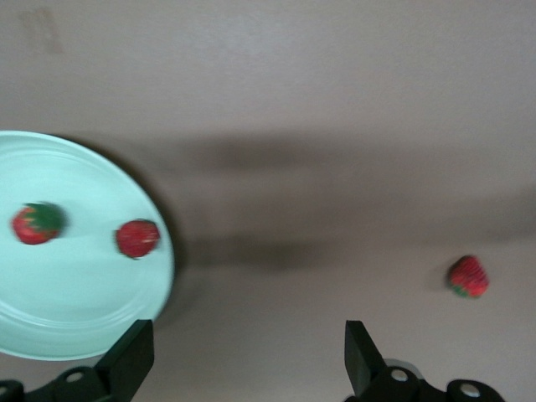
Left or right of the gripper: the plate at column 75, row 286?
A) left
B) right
A

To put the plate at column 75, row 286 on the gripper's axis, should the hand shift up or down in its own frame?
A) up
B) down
B

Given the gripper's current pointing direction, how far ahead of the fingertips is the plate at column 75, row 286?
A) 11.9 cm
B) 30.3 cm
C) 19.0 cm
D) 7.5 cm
A

